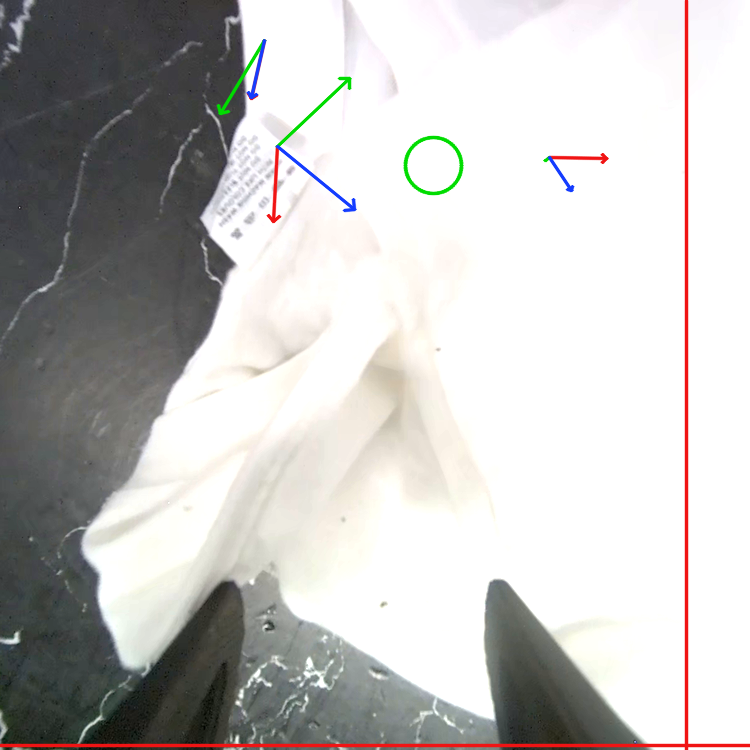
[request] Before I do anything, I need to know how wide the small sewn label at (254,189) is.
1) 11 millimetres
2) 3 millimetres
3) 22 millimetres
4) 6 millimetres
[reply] 3)
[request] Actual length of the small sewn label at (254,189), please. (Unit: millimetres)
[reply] 31 millimetres
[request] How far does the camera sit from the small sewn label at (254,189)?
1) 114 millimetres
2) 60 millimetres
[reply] 1)
